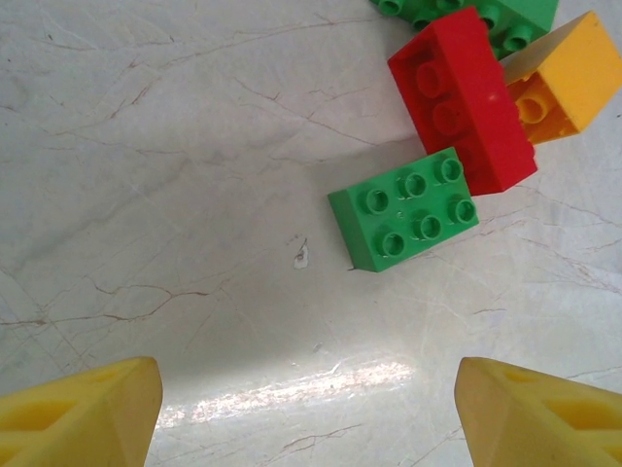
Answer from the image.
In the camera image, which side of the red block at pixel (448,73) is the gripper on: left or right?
left
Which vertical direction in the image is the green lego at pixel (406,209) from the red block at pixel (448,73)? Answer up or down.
down
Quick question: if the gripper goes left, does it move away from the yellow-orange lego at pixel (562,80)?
yes
